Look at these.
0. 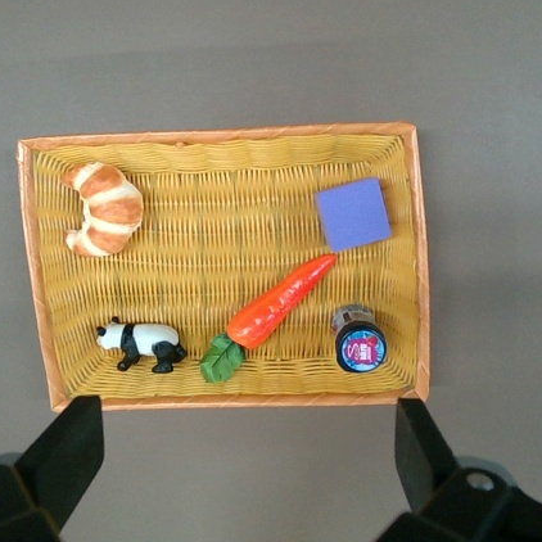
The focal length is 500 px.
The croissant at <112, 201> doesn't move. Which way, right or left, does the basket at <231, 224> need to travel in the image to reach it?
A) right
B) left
B
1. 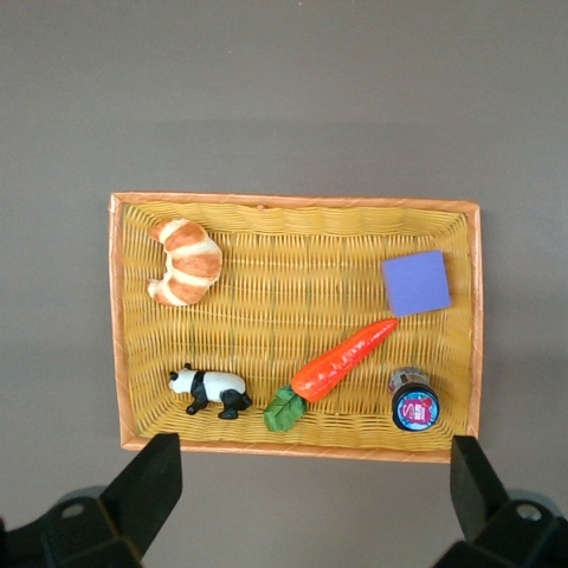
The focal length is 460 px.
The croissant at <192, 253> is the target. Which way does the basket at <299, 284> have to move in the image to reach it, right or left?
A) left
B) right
A
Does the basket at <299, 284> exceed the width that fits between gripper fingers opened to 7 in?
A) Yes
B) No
A
